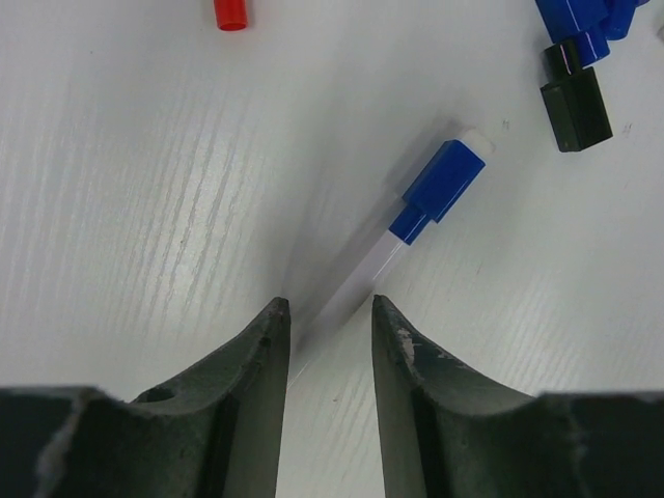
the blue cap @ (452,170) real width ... 14 mm
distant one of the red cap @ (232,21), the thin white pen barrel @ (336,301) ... the thin white pen barrel
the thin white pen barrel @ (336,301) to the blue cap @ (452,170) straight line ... 57 mm
